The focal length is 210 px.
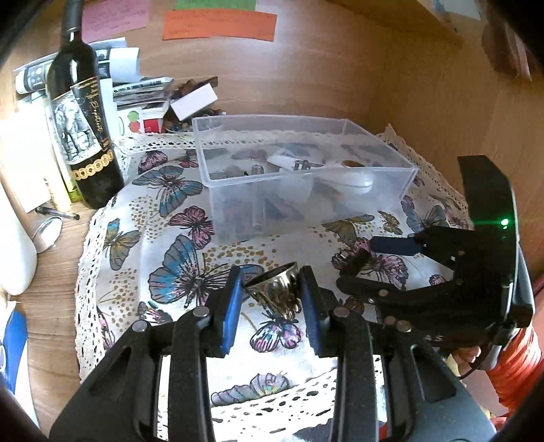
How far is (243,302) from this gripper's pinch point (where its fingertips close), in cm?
4.1

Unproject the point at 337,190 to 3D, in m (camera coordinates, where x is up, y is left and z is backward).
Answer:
(0.028, -0.061, -0.189)

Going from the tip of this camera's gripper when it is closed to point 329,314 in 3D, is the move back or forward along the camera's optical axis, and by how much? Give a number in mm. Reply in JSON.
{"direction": "back", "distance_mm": 55}

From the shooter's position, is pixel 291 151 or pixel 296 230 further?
pixel 291 151

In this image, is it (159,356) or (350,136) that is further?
(350,136)

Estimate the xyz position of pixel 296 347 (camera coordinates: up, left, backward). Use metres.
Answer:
(-0.091, -0.017, -0.127)

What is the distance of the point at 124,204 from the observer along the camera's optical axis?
199 mm

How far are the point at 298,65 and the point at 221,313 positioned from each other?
1.473 feet

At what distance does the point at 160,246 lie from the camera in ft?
0.560

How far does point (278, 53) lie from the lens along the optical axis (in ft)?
1.022

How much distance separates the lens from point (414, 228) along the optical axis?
242 millimetres

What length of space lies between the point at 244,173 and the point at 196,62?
0.240m

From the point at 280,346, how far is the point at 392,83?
581mm

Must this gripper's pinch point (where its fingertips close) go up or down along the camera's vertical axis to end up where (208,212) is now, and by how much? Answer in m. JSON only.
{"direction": "up", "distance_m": 0.042}

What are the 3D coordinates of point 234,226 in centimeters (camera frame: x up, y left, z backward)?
(-0.6, 3.2, -17.4)

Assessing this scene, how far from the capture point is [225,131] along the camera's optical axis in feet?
0.926

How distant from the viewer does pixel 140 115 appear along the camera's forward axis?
0.715 feet

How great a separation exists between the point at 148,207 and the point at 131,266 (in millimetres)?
78

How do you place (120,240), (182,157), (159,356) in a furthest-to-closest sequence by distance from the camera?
(182,157), (120,240), (159,356)

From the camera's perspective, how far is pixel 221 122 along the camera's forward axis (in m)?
0.255

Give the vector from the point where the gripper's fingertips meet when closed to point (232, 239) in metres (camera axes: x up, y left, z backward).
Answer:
(0.017, 0.036, -0.055)

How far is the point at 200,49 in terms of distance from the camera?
0.261 meters

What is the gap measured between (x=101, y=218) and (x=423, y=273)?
0.378 metres

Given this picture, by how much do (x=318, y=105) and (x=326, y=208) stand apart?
0.339 metres

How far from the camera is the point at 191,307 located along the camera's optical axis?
0.139 m

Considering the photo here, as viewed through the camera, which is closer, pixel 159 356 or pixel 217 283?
pixel 159 356

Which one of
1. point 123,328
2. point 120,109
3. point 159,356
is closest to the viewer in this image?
point 159,356
